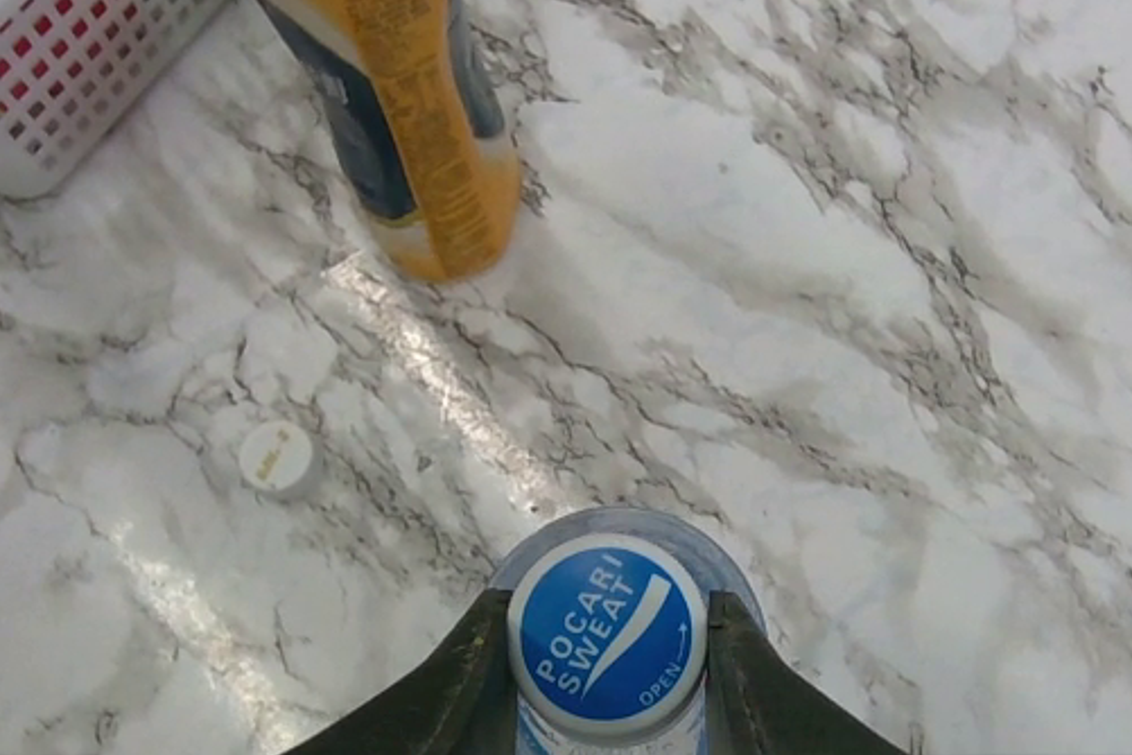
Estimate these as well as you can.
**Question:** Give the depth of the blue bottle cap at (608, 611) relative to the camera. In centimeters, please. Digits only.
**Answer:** 13.1

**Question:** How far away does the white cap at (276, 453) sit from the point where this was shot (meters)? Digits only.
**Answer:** 0.339

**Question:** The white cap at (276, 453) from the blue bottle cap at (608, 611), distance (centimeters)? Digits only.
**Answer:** 25.1

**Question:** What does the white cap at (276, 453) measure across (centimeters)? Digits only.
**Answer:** 3.0

